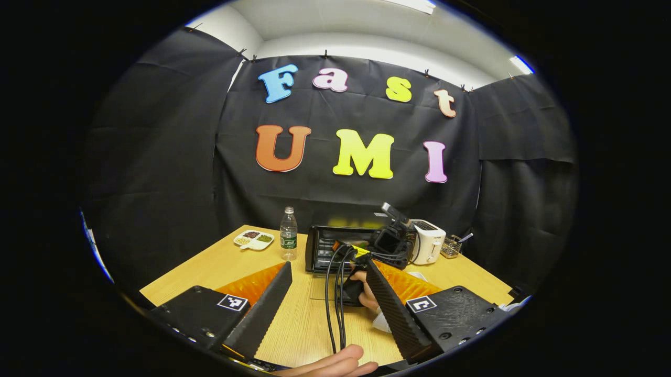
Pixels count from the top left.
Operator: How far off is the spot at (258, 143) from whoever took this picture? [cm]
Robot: Approx. 78 centimeters.
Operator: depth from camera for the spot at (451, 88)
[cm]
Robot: Approx. 76 centimeters.
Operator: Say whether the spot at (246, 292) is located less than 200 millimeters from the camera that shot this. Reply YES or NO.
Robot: YES.
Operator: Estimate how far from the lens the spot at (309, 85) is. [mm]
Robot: Approx. 776 millimeters.
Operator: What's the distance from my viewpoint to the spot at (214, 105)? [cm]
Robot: Approx. 62 centimeters.
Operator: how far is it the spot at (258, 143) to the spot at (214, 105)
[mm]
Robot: Approx. 396 millimeters.
